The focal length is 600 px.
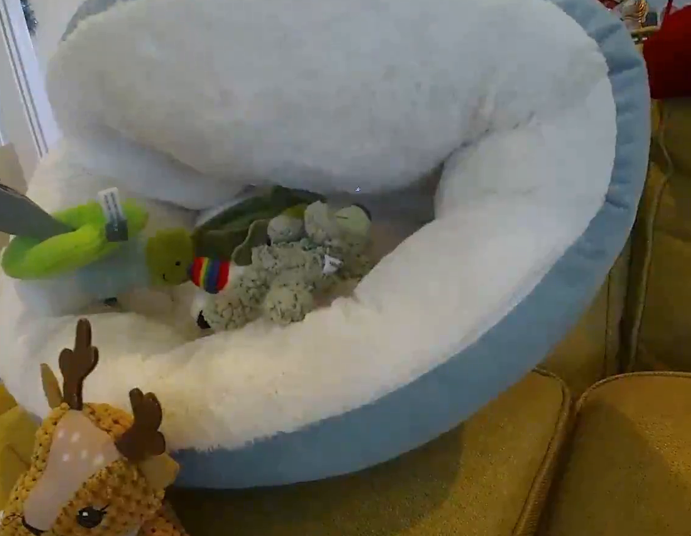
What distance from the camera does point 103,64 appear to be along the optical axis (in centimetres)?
42.2

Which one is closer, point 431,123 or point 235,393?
point 235,393

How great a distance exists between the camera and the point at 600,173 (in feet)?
0.99

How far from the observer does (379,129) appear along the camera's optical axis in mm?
356

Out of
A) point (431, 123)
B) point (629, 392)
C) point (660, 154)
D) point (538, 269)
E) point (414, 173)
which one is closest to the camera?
point (538, 269)

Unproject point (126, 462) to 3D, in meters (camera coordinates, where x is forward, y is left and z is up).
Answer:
(0.260, 0.103, -0.088)

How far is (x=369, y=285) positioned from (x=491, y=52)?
12.7 centimetres

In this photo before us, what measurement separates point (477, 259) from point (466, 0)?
12.2 cm

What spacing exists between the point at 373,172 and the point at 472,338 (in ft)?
0.47

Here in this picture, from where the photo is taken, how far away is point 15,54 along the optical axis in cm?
300.1

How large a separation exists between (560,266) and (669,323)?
0.31m

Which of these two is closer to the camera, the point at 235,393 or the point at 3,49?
the point at 235,393

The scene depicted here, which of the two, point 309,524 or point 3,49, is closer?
point 309,524

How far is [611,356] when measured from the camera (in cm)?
58.5

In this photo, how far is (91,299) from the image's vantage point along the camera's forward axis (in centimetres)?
46.4

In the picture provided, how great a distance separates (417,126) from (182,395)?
197 mm

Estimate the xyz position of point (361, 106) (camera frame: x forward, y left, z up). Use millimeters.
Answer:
(347, -9, 90)

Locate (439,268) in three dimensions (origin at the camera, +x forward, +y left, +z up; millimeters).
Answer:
(315, -49, 1)

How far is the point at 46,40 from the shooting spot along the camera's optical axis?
3.05 meters

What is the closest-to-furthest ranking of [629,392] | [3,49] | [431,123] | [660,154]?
[431,123] < [629,392] < [660,154] < [3,49]

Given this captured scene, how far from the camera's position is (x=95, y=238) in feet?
1.23

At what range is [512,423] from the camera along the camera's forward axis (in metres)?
0.45

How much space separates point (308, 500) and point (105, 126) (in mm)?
353
